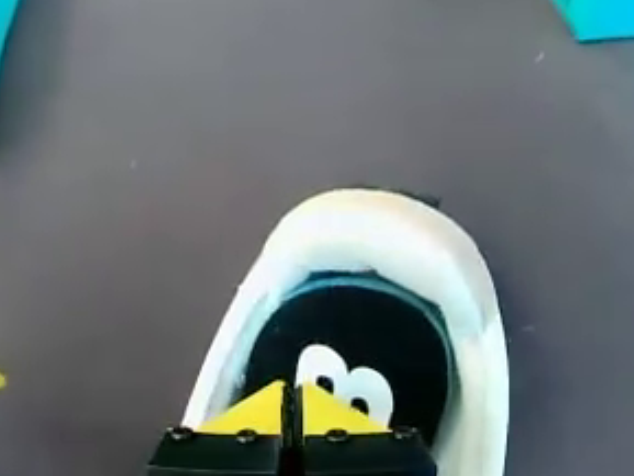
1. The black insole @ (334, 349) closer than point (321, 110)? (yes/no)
Yes
